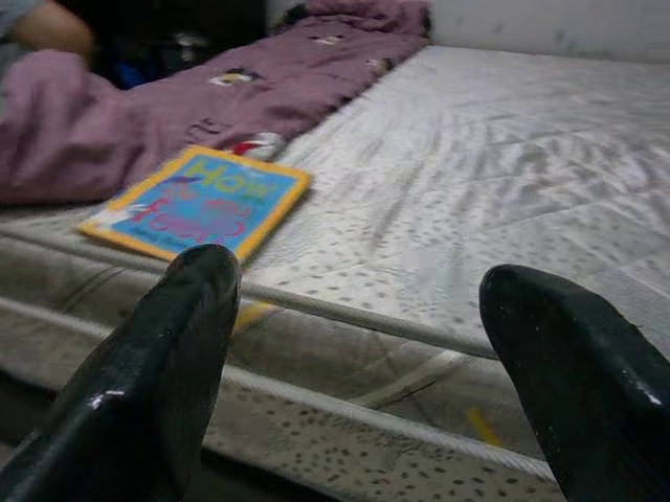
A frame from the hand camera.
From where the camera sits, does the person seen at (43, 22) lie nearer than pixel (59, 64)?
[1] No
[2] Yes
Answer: [1] No
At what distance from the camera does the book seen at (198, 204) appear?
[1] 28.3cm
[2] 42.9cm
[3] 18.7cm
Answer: [2] 42.9cm
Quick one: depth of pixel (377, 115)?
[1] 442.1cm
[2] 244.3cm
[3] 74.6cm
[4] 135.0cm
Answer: [3] 74.6cm
